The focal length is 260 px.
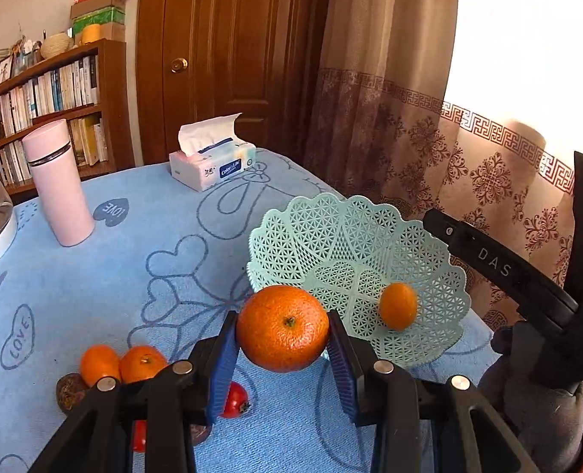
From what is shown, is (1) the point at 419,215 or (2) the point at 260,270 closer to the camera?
(2) the point at 260,270

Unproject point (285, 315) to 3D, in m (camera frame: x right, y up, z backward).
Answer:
(-0.002, -0.030, -0.098)

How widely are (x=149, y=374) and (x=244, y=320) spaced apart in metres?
0.112

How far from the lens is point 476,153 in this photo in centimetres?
48.7

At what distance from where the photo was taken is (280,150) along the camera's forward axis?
125.0 centimetres

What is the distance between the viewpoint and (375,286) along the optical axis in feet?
0.896

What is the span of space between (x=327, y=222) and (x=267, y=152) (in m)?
0.290

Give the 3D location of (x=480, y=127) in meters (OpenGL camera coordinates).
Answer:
(0.432, 0.256, -0.449)

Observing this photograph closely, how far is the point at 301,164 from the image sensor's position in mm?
1300

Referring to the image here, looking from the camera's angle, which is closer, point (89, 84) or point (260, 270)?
point (260, 270)

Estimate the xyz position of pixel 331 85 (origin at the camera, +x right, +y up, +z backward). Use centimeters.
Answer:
(14.9, 55.3, -83.9)

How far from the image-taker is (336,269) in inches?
11.38

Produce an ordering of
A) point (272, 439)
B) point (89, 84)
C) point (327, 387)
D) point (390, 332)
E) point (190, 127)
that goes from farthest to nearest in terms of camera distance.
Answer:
point (89, 84)
point (190, 127)
point (390, 332)
point (327, 387)
point (272, 439)

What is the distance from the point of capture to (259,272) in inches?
8.81

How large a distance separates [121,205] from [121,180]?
9.2cm

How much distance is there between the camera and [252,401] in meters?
0.169

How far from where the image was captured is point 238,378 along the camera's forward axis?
0.597ft

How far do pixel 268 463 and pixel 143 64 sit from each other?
130.3cm

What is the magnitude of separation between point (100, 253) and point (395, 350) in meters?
0.341

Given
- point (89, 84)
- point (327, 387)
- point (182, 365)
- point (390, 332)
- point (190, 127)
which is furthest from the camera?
point (89, 84)

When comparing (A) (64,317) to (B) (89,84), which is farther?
(B) (89,84)

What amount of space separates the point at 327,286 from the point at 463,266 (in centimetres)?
60.1

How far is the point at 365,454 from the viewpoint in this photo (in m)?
0.137
